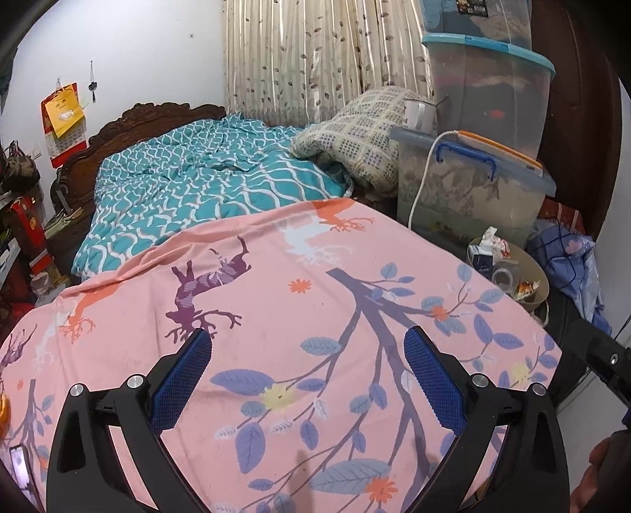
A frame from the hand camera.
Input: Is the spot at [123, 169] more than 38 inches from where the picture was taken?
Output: yes
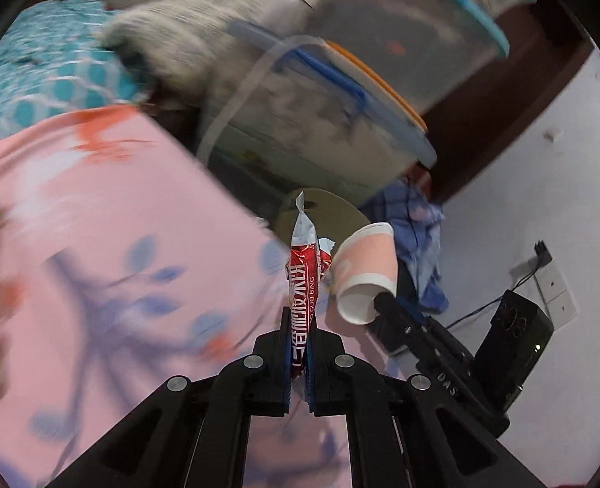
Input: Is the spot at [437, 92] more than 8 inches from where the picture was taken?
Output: yes
